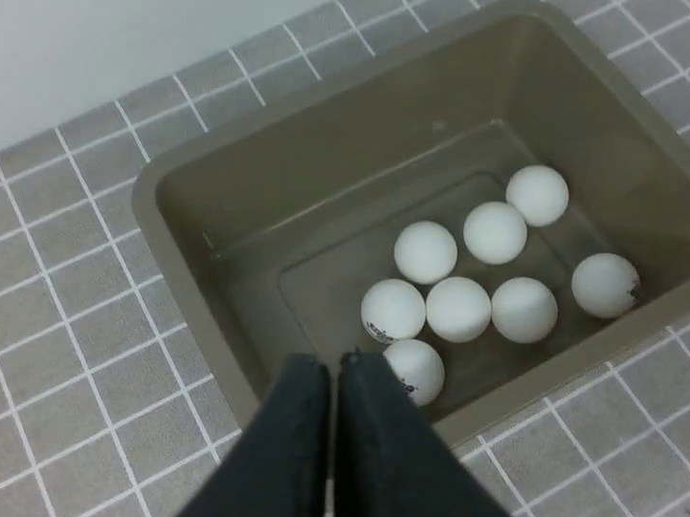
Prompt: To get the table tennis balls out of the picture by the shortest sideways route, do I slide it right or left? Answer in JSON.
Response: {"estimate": "right"}

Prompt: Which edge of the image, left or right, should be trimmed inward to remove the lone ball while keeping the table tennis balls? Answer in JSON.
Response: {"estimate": "right"}

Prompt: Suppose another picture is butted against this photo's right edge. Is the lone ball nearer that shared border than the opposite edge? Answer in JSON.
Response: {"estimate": "yes"}

